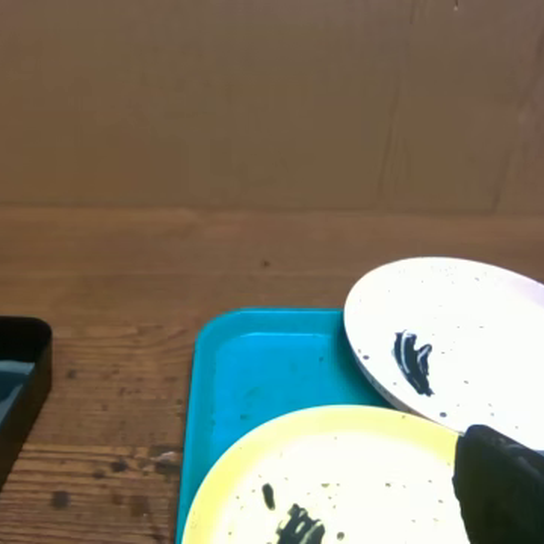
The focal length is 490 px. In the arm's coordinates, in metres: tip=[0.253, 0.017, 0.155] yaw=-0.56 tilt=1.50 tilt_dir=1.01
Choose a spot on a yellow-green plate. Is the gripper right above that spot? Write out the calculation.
Yellow-green plate: at (339, 476)
Where the gripper would land: below the image
Offset right in the image: about 0.070 m
Offset up in the image: about 0.115 m
Image right, in the arm's axes = (cos(yaw), sin(yaw)) = (cos(-0.56), sin(-0.56)) = (0.847, -0.531)
Image up, in the arm's axes = (-sin(yaw), cos(yaw)) = (0.531, 0.847)
Move = offset right * image right + offset up * image up = 0.070 * (0.847, -0.531) + 0.115 * (0.531, 0.847) = (0.120, 0.060) m
New position = tip + move = (0.253, 0.017) + (0.120, 0.060) = (0.373, 0.077) m
Length of the move = sqrt(0.120^2 + 0.060^2) = 0.134 m
Lined up (within 0.02 m)? 0.134 >= 0.02, so no
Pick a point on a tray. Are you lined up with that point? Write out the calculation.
Tray: at (260, 370)
Where the gripper would land: below the image
Offset right in the image: about 0.033 m
Offset up in the image: about 0.206 m
Image right, in the arm's axes = (cos(yaw), sin(yaw)) = (cos(-0.56), sin(-0.56)) = (0.847, -0.531)
Image up, in the arm's axes = (-sin(yaw), cos(yaw)) = (0.531, 0.847)
Move = offset right * image right + offset up * image up = 0.033 * (0.847, -0.531) + 0.206 * (0.531, 0.847) = (0.137, 0.157) m
New position = tip + move = (0.253, 0.017) + (0.137, 0.157) = (0.390, 0.174) m
Length of the move = sqrt(0.137^2 + 0.157^2) = 0.208 m
Lined up (within 0.02 m)? 0.208 >= 0.02, so no
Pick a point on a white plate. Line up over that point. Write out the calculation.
White plate: at (490, 351)
Where the gripper would land: below the image
Offset right in the image: about 0.203 m
Offset up in the image: about 0.220 m
Image right, in the arm's axes = (cos(yaw), sin(yaw)) = (cos(-0.56), sin(-0.56)) = (0.847, -0.531)
Image up, in the arm's axes = (-sin(yaw), cos(yaw)) = (0.531, 0.847)
Move = offset right * image right + offset up * image up = 0.203 * (0.847, -0.531) + 0.220 * (0.531, 0.847) = (0.289, 0.079) m
New position = tip + move = (0.253, 0.017) + (0.289, 0.079) = (0.542, 0.096) m
Length of the move = sqrt(0.289^2 + 0.079^2) = 0.300 m
Lined up before moving (within 0.02 m)? 0.300 >= 0.02, so no
